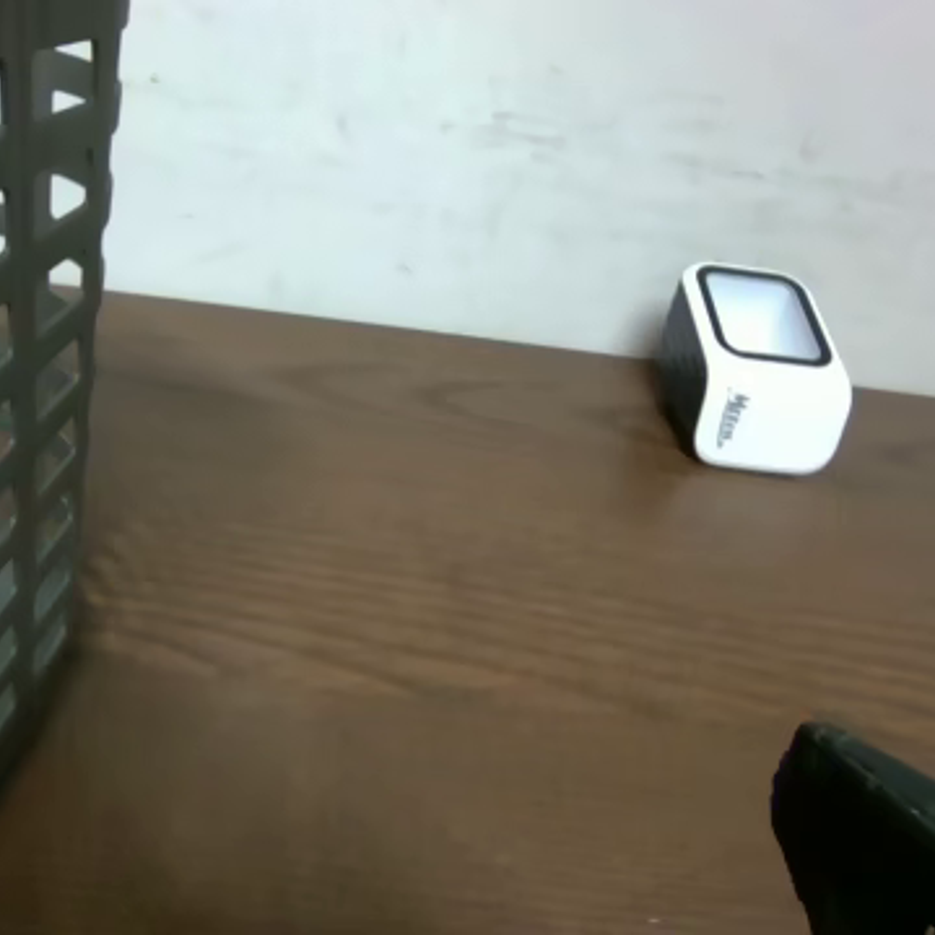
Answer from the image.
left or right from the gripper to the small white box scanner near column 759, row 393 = right
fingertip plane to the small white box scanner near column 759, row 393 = 37 cm
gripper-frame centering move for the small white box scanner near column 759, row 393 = 22 cm to the right, 10 cm down
